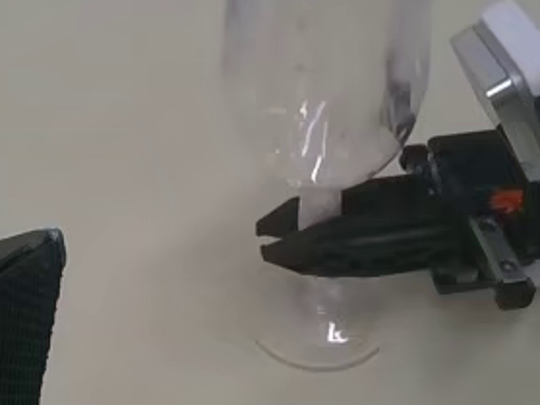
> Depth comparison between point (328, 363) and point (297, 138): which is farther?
point (328, 363)
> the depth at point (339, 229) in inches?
11.7
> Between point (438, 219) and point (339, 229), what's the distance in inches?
1.5
